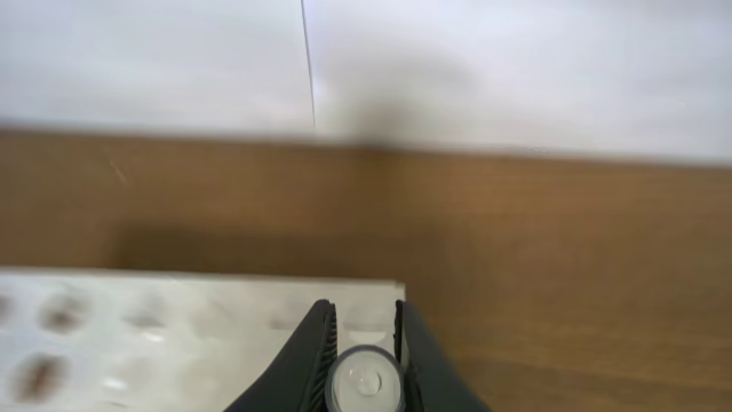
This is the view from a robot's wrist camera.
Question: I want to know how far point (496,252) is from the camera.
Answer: Seen from the camera, point (496,252) lies at a depth of 271 mm.

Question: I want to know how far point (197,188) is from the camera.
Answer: Seen from the camera, point (197,188) lies at a depth of 285 mm.

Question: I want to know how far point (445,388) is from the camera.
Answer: Seen from the camera, point (445,388) lies at a depth of 64 mm.

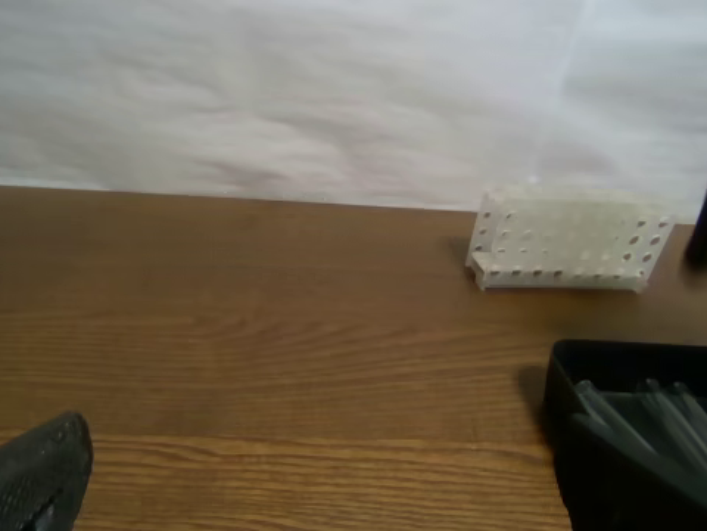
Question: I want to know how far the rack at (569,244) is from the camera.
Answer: Seen from the camera, the rack at (569,244) lies at a depth of 473 mm.

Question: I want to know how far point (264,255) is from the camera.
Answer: Seen from the camera, point (264,255) lies at a depth of 498 mm.

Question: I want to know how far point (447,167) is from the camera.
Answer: Seen from the camera, point (447,167) lies at a depth of 624 mm.

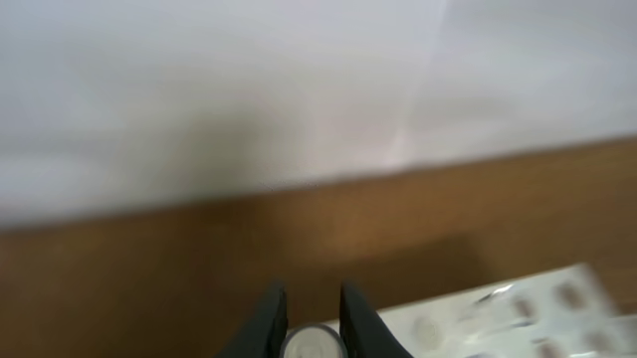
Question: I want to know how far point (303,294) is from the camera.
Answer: Seen from the camera, point (303,294) lies at a depth of 271 mm.

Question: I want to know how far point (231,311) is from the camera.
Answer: Seen from the camera, point (231,311) lies at a depth of 263 mm.

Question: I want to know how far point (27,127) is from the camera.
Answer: Seen from the camera, point (27,127) lies at a depth of 216 mm.

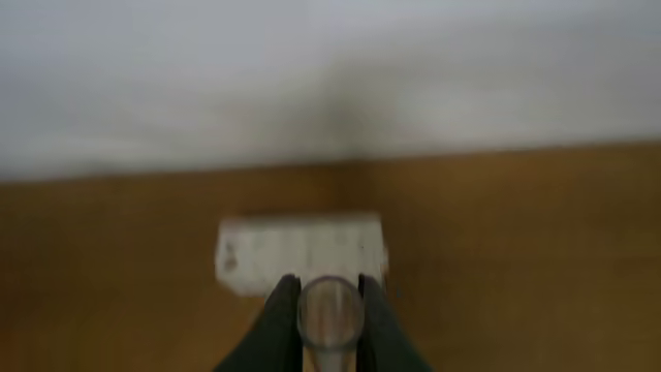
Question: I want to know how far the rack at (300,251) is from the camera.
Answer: Seen from the camera, the rack at (300,251) lies at a depth of 351 mm.

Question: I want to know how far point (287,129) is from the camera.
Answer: Seen from the camera, point (287,129) lies at a depth of 474 mm.

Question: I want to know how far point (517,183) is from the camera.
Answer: Seen from the camera, point (517,183) lies at a depth of 458 mm.

